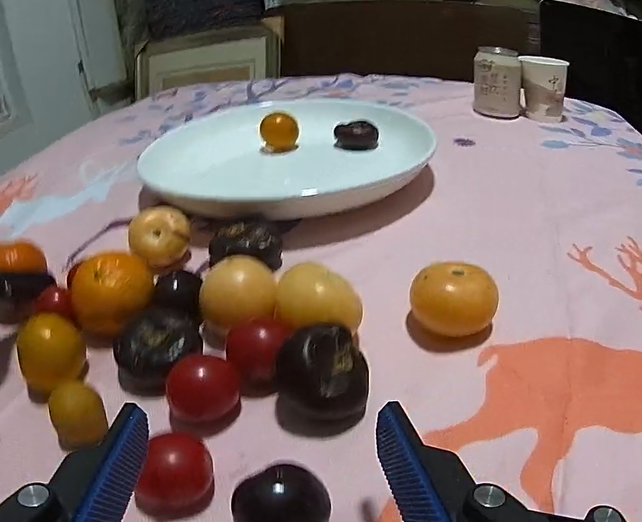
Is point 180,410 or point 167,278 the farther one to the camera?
point 167,278

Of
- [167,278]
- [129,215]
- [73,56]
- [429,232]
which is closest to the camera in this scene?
[167,278]

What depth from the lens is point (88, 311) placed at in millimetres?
199

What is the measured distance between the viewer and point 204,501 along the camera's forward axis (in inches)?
5.46

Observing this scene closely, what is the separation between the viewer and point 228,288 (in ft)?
0.665

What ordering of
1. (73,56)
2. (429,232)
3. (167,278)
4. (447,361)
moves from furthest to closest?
(73,56) → (429,232) → (167,278) → (447,361)

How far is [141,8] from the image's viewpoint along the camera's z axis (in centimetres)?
156.5

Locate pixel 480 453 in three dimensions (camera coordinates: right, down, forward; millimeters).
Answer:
(65, 73, 150)

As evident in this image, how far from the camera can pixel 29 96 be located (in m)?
1.220

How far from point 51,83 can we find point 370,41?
1.151 m

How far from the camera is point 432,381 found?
0.605 ft

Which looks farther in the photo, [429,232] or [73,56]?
[73,56]

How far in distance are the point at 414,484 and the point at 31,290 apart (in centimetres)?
23.5

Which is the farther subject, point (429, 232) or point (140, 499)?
point (429, 232)

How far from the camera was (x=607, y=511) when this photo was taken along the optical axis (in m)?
0.065

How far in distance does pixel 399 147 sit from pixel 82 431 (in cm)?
34.3

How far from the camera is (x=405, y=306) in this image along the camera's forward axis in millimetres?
228

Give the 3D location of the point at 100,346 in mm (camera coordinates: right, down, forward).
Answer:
(-119, 45, 211)

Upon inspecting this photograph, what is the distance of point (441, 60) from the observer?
127.9 centimetres

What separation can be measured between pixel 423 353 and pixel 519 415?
0.055 metres

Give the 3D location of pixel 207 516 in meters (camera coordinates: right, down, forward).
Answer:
(-0.039, 0.092, 0.134)

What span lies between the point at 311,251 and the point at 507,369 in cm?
14.3

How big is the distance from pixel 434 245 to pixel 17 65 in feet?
5.152
